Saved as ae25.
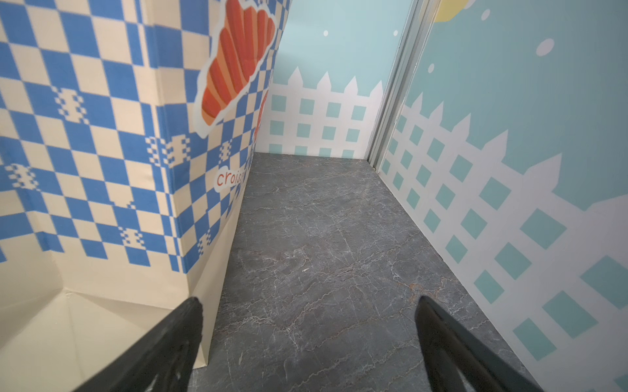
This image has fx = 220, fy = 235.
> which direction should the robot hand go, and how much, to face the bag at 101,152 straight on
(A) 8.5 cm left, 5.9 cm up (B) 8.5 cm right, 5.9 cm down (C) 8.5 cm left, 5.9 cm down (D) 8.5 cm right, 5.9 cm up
A
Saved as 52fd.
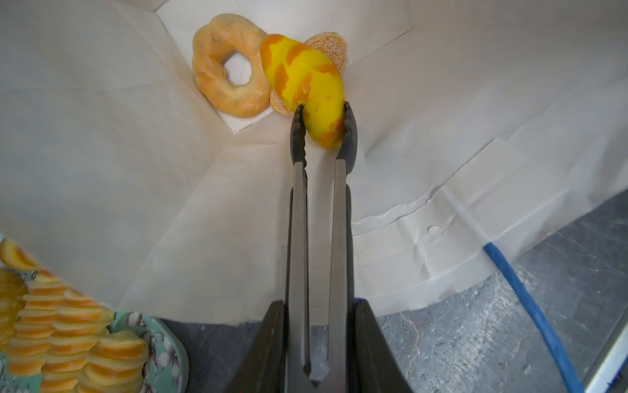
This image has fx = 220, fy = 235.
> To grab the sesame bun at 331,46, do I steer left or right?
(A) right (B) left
A
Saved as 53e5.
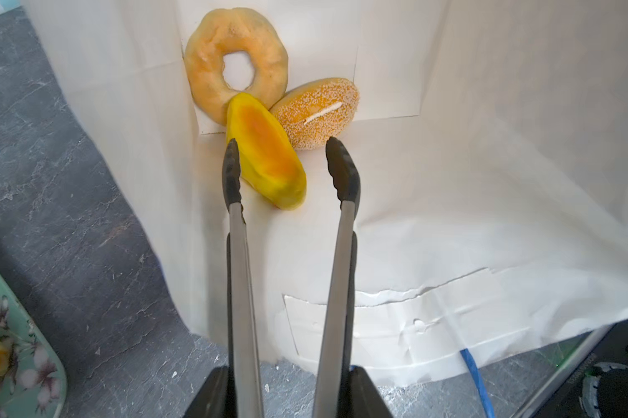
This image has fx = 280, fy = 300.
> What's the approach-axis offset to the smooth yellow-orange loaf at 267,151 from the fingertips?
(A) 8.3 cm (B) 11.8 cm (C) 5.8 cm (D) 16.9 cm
D
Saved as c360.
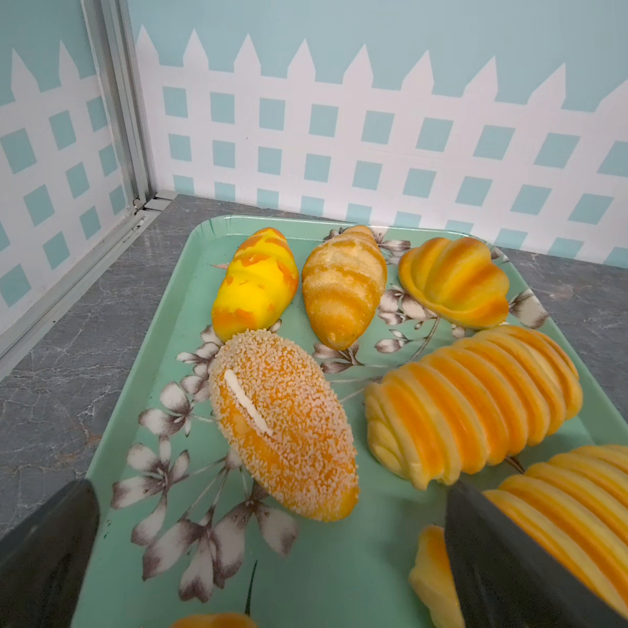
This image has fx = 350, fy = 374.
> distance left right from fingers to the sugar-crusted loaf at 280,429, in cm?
0.8 cm right
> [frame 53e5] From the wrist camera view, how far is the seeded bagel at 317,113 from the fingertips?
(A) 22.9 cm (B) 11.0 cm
A
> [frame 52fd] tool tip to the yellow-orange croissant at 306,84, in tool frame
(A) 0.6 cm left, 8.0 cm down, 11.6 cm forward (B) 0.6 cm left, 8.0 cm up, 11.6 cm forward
B
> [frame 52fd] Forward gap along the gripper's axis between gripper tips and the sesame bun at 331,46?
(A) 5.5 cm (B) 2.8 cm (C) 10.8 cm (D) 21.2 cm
D
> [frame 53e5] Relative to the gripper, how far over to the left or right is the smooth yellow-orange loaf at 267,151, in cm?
1.3 cm left
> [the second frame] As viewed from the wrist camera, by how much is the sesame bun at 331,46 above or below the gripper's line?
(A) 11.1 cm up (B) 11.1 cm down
A
